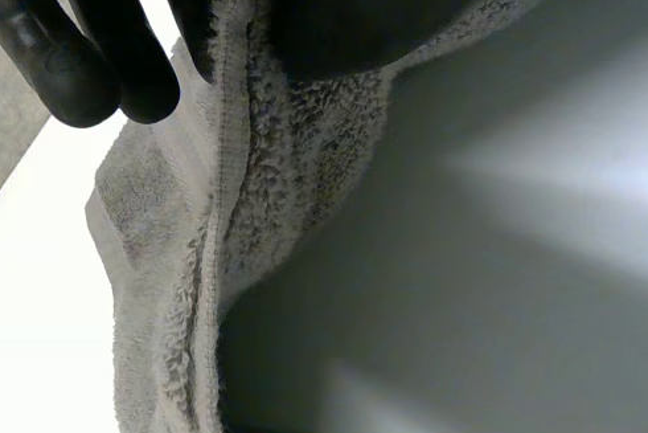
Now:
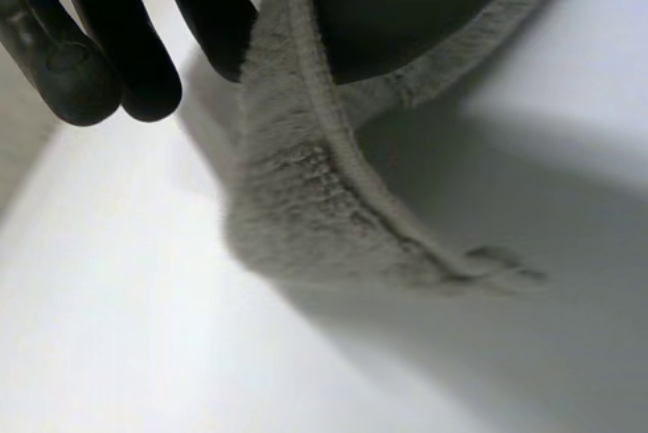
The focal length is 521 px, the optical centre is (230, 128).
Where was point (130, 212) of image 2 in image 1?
[52, 302]
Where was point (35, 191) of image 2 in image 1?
out of view
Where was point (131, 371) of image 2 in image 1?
out of view
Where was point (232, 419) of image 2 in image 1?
out of view
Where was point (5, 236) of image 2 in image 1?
out of view
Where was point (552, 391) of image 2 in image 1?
out of view
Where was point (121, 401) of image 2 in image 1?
out of view
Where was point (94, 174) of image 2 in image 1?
[22, 255]
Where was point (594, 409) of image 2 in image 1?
out of view
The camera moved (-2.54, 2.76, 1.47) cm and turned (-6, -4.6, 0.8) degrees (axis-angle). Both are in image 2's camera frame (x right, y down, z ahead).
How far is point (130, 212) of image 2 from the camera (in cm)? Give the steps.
Match in image 1: (52, 302)
Lens distortion: small
With the camera's turn undone = (52, 302) rotated by (6, 4.6, -0.8) degrees = (104, 242)
Shift in y = 242 - 212 = 30 px
Pixels from centre = 242 - 128 = 114 px
Depth = (focal length * move down - pixels from centre * move ahead) / shift = (521 * 2.76 - 114 * 1.47) / 30 = (1437.96 - 167.58) / 30 = 1270.38 / 30 = 42.3 cm
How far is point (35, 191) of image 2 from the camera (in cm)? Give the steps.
Match in image 1: out of view, so can't triangulate
Estimated depth ≈ 65.1 cm
